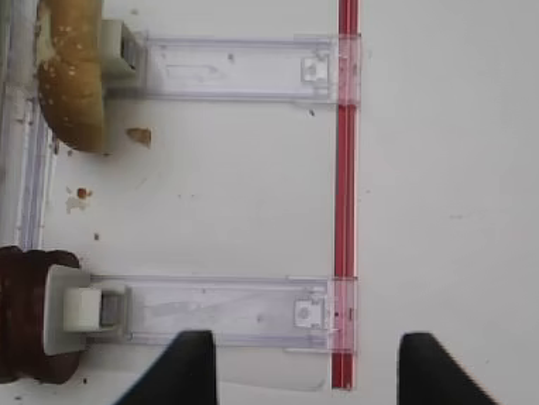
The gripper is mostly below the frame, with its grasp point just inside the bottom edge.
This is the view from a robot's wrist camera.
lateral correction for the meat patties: Left.
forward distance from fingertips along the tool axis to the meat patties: 161 millimetres.
